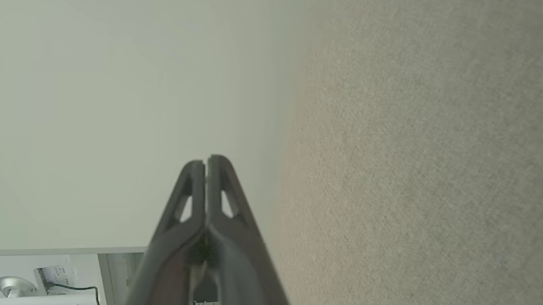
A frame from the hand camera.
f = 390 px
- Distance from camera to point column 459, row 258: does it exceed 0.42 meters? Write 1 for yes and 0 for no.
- 0
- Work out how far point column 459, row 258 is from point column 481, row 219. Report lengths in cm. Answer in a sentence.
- Taking depth into account, point column 459, row 258 and point column 481, row 219 are 2.6 centimeters apart.
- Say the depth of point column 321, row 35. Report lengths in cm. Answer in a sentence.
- Point column 321, row 35 lies at roughly 34.2 centimeters from the camera.
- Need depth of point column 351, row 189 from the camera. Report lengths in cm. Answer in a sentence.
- Point column 351, row 189 lies at roughly 29.6 centimeters from the camera.
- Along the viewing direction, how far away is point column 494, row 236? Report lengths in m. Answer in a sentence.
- From the viewpoint of this photo, point column 494, row 236 is 0.182 meters away.
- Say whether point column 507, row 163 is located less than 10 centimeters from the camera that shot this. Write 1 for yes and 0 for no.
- 0
